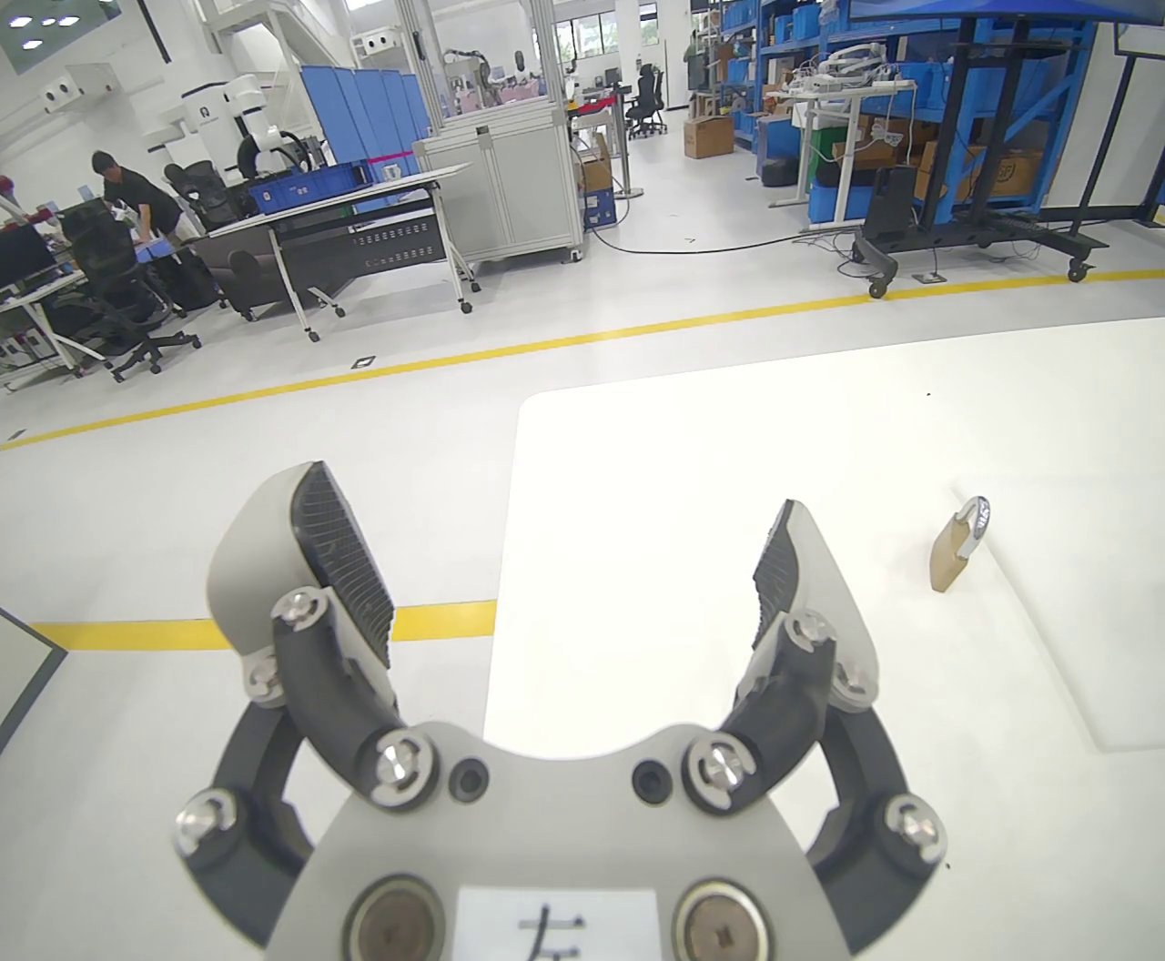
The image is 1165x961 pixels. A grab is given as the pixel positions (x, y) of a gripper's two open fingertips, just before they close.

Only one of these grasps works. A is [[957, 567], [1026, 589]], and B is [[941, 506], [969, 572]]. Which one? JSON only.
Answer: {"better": "B", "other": "slips"}

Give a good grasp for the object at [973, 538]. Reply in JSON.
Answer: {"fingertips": [[930, 533], [988, 549]]}

